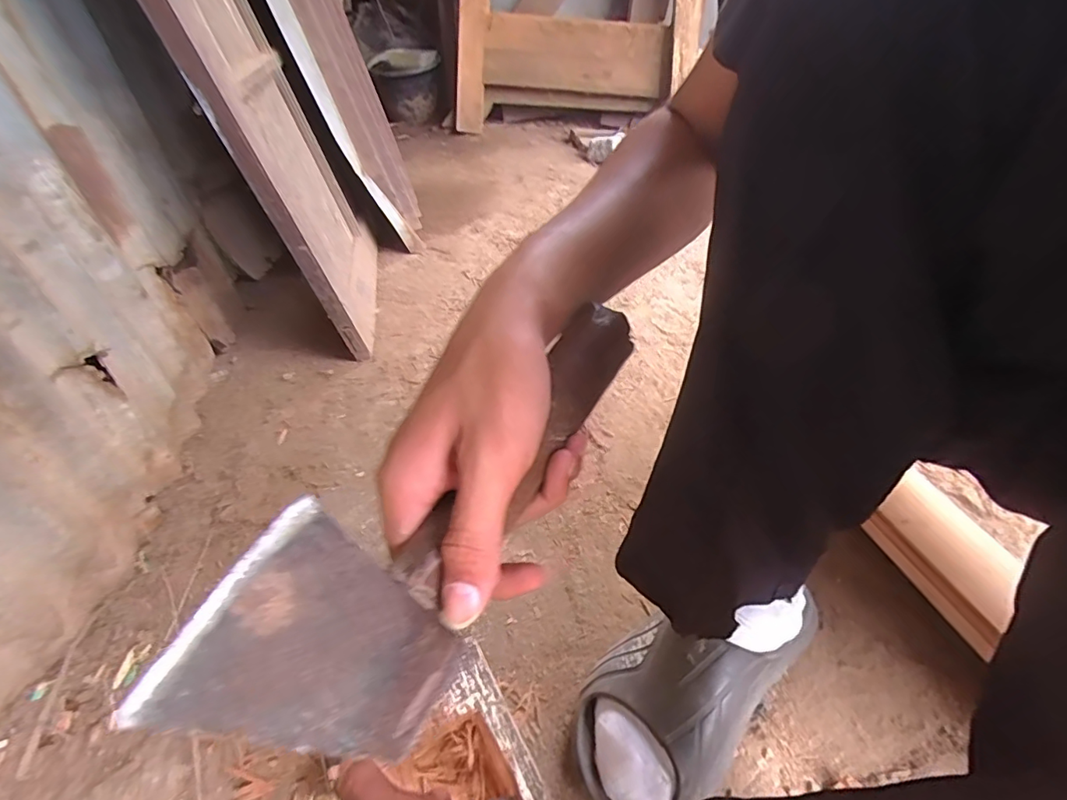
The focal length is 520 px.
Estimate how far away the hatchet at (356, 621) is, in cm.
21.2
